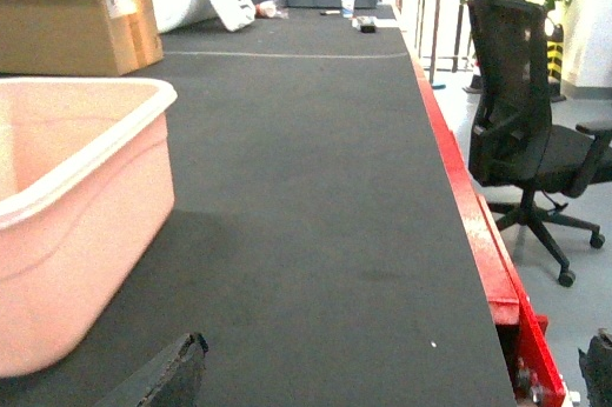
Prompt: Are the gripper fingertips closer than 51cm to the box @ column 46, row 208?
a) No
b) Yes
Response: b

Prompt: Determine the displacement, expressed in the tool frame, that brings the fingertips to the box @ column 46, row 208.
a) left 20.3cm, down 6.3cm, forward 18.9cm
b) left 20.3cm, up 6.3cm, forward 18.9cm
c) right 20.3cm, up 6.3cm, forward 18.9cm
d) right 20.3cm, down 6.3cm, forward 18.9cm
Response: a

